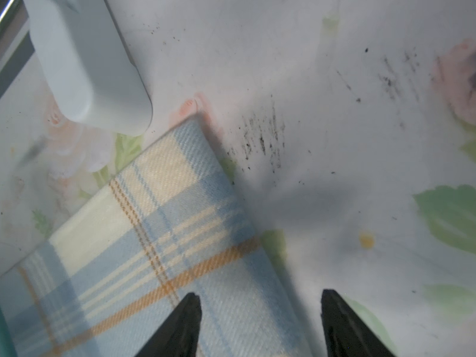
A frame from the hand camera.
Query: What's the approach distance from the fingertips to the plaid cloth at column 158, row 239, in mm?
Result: Approx. 45 millimetres
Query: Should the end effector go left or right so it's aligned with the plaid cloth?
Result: Left
